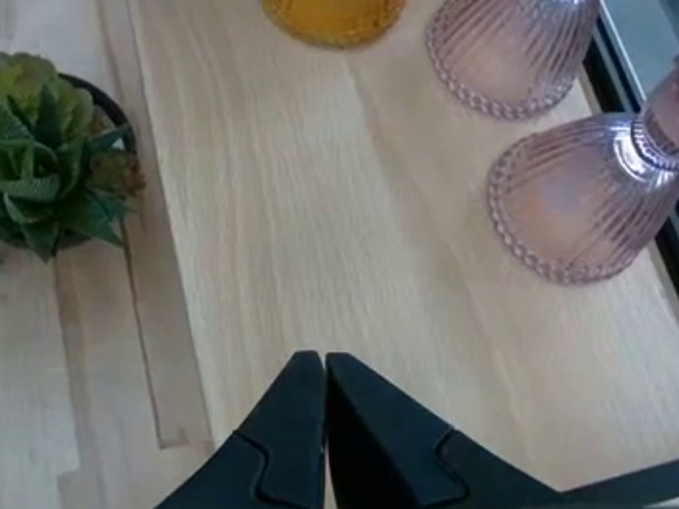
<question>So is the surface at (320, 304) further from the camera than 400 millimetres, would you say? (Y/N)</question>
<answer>N</answer>
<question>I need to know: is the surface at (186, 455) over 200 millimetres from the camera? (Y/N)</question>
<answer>Y</answer>
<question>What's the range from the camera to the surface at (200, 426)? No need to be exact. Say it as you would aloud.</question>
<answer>Three hundred fifty-three millimetres</answer>
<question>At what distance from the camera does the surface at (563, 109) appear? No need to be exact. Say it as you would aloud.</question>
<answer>Two hundred ninety-five millimetres</answer>
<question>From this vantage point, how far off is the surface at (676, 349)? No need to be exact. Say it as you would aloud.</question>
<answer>Two hundred sixty-seven millimetres</answer>
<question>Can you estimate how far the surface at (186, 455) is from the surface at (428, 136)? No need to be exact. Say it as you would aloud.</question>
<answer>Two hundred eighteen millimetres</answer>
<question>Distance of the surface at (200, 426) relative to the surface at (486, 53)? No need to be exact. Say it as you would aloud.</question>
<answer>Two hundred forty-five millimetres</answer>
